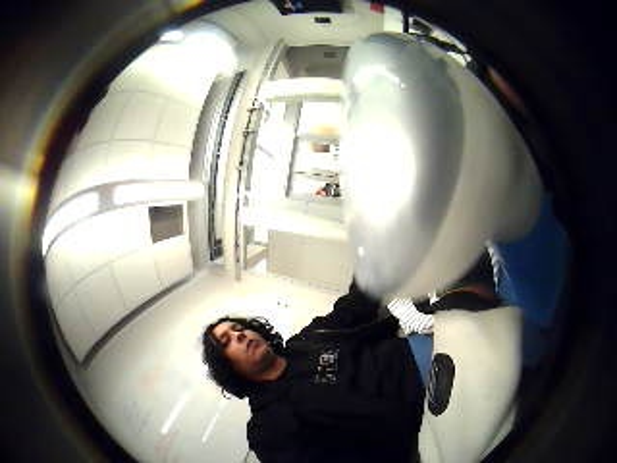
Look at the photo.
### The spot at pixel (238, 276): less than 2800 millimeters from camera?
Yes.

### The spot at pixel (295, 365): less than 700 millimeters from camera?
Yes.

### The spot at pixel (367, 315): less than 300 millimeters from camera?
No.

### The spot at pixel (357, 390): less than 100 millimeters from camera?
No.

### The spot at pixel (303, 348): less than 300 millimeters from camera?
No.

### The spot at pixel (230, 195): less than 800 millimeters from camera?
No.

